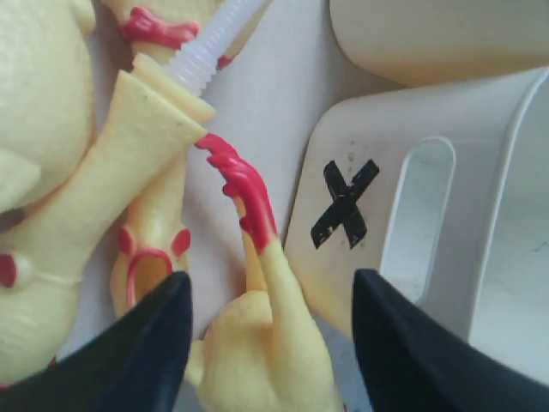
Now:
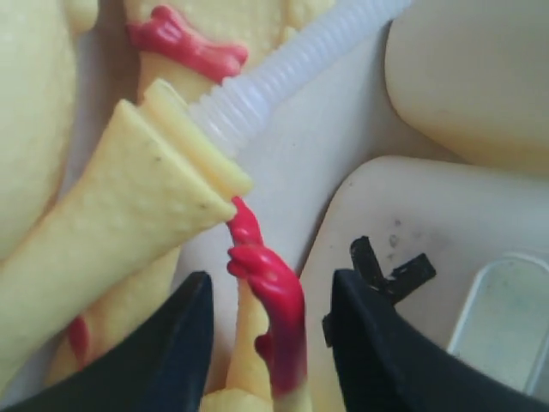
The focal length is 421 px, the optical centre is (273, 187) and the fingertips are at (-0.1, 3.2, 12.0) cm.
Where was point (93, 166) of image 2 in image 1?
[111, 111]
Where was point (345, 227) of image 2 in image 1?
[318, 158]
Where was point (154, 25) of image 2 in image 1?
[133, 20]
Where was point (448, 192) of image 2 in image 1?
[385, 110]
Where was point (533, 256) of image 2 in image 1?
[437, 135]
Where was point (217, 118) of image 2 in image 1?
[182, 71]
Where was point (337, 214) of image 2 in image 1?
[312, 151]
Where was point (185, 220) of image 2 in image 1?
[171, 134]
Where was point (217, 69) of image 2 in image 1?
[178, 40]
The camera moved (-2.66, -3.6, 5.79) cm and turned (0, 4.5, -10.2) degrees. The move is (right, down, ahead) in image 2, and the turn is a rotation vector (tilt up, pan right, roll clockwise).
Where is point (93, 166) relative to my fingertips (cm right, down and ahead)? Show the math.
Same point in image 1: (111, 111)
Lens distortion: small
Without the rotation = (111, 111) rotated by (0, -4.5, 10.2) degrees = (89, 77)
Parallax in y = 77 - 166 = -89 px
Pixels from centre = 77 - 187 = -110 px
Depth = (focal length * move down - pixels from centre * move ahead) / parallax = (421 * (-3.6) - (-110) * 5.79) / (-89) = (-1515.6 - (-636.9)) / (-89) = -878.7 / (-89) = 9.9 cm
Right of the camera = (x - centre x) * depth / focal length = (93 - 273) * 9.9 / 421 = -4.2 cm
Down from the camera = (y - centre y) * depth / focal length = (166 - 187) * 9.9 / 421 = -0.5 cm
From the fingertips = (right, down, depth) - fingertips = (-4.2, -0.5, 9.9) - (-0.1, 3.2, 12.0) = (-4.1, -3.7, -2.1) cm
If I closed now, would that point be between the fingertips? no
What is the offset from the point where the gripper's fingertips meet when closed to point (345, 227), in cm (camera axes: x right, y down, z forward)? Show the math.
Same point in image 1: (318, 158)
Lens distortion: small
Without the rotation = (318, 158) rotated by (0, -4.5, 10.2) degrees = (289, 164)
Parallax in y = 164 - 227 = -63 px
Pixels from centre = 164 - 187 = -23 px
Depth = (focal length * move down - pixels from centre * move ahead) / parallax = (421 * (-3.6) - (-23) * 5.79) / (-63) = (-1515.6 - (-133.17)) / (-63) = -1382.43 / (-63) = 21.9 cm
Right of the camera = (x - centre x) * depth / focal length = (345 - 273) * 21.9 / 421 = 3.7 cm
Down from the camera = (y - centre y) * depth / focal length = (227 - 187) * 21.9 / 421 = 2.1 cm
From the fingertips = (right, down, depth) - fingertips = (3.7, 2.1, 21.9) - (-0.1, 3.2, 12.0) = (3.8, -1.1, 9.9) cm
If I closed now, would that point be between the fingertips? no
